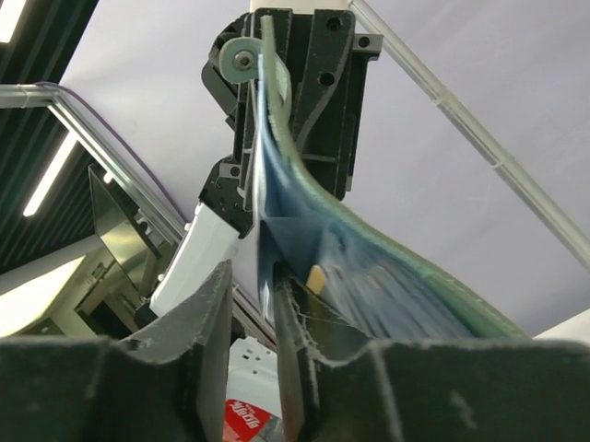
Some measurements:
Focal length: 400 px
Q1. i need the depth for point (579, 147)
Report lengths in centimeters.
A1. ~57.7 centimeters

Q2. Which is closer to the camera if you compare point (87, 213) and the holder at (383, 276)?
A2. The holder at (383, 276)

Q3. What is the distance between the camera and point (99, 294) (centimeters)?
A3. ~480.9 centimeters

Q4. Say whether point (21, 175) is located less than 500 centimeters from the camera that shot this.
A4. Yep

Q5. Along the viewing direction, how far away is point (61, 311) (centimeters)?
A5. ~449.0 centimeters

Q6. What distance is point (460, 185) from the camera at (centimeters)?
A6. ~63.4 centimeters

